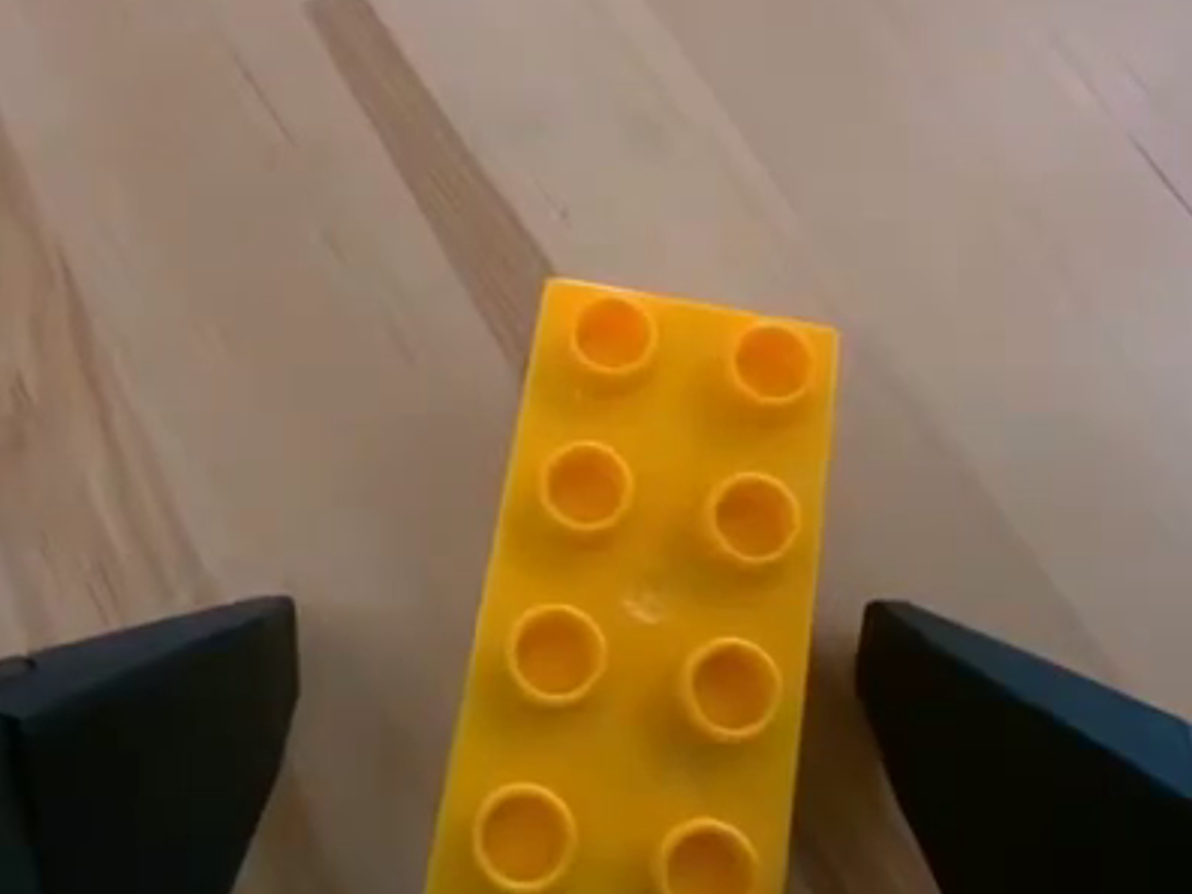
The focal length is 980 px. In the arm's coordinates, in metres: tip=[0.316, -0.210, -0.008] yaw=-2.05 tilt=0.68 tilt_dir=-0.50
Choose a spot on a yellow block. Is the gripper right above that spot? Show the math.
Yellow block: at (657, 639)
Going straight down, the gripper lands at: (575, 651)
Gap right in the image ≈ 0.004 m
Gap up in the image ≈ -0.004 m
Image right, in the arm's axes = (cos(yaw), sin(yaw)) = (cos(-2.05), sin(-2.05)) = (-0.461, -0.887)
Image up, in the arm's axes = (-sin(yaw), cos(yaw)) = (0.887, -0.461)
Move = gap right × image right + gap up × image up = 0.004 × (-0.461, -0.887) + (-0.004) × (0.887, -0.461) = (-0.005, -0.002) m
Goal = tip + move = (0.316, -0.210) + (-0.005, -0.002) = (0.311, -0.212) m
Distance to move = √((-0.005)² + (-0.002)²) = 0.005 m
Lined up (within 0.02 m)? 0.005 < 0.02, so yes
